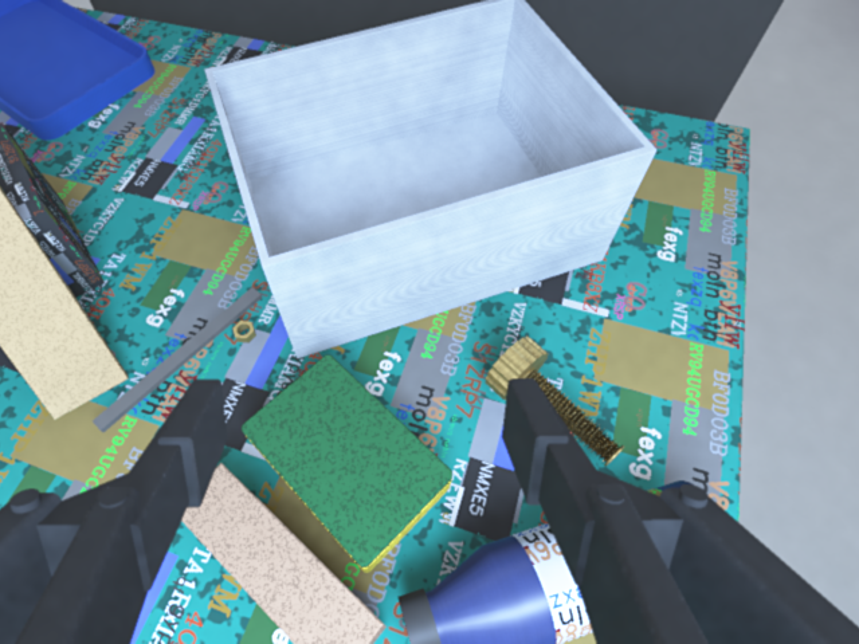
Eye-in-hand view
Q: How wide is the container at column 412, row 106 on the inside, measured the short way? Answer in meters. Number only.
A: 0.163
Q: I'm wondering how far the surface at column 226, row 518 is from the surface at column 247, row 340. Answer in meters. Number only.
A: 0.126
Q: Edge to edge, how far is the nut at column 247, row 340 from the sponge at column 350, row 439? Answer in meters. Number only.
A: 0.056
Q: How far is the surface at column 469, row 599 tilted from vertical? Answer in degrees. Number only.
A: 66
